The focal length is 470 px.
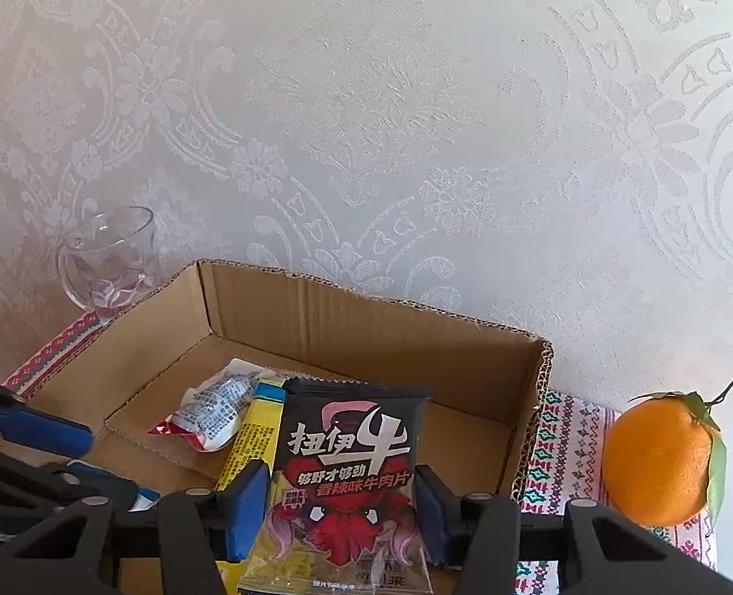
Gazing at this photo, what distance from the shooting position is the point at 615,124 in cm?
23.3

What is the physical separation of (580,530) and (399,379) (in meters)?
0.239

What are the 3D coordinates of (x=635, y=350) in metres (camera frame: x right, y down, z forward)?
(0.190, 0.031, 0.292)

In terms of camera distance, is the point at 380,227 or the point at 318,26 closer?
the point at 318,26

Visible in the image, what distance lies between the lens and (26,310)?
22.99 inches

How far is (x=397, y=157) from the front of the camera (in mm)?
295

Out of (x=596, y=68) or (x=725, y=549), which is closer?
(x=596, y=68)

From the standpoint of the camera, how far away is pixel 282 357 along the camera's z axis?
0.345 meters

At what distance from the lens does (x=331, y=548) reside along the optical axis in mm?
114

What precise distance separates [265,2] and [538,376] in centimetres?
28.7

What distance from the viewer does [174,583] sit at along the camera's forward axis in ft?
0.179

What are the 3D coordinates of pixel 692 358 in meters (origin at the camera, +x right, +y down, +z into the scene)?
(0.232, 0.034, 0.275)

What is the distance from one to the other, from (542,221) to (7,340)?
0.855 m

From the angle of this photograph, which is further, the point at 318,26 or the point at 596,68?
the point at 318,26

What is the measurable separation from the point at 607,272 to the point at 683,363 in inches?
3.66

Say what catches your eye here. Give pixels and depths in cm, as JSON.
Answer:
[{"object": "black beef pack", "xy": [350, 481], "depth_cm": 13.0}]

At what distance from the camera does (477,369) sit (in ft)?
0.930

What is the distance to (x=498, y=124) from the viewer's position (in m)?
0.261
